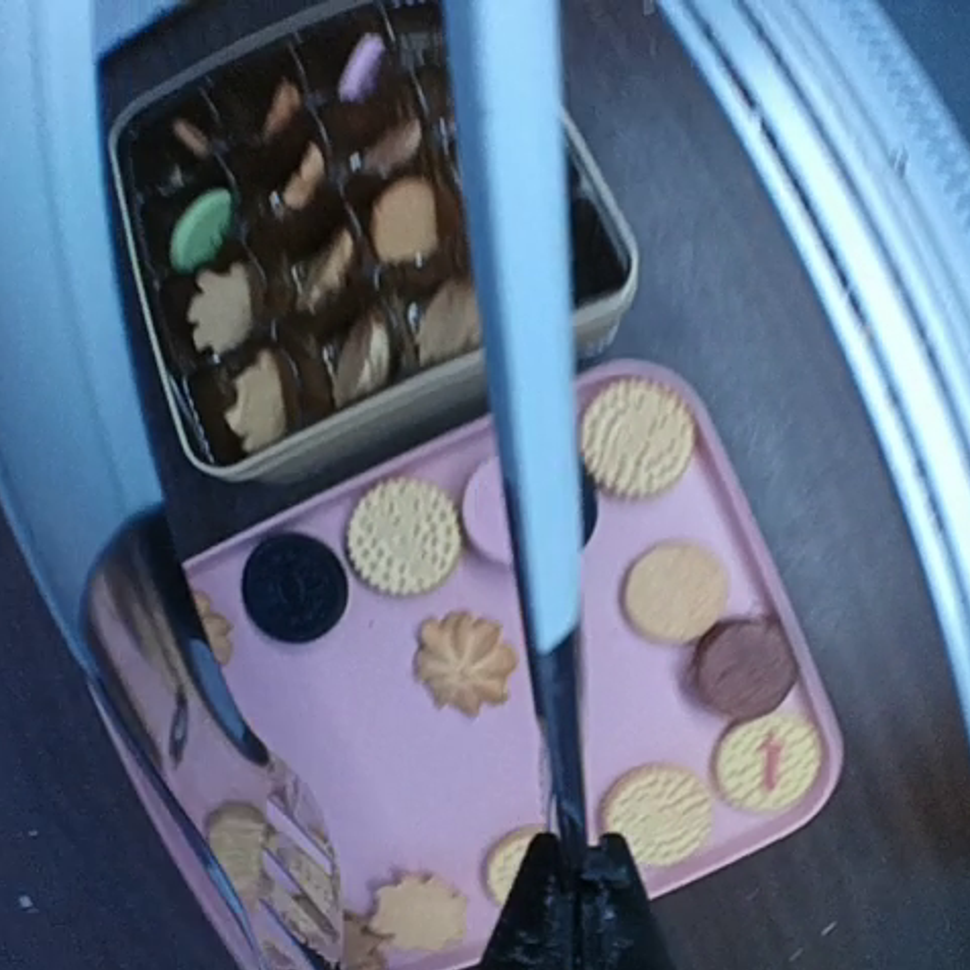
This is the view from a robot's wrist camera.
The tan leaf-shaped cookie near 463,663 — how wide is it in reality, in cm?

4 centimeters

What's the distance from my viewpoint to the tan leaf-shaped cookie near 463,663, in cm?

28 centimeters

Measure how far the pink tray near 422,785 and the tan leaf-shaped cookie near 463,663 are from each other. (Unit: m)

0.06 meters

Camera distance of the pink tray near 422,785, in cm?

28 centimeters

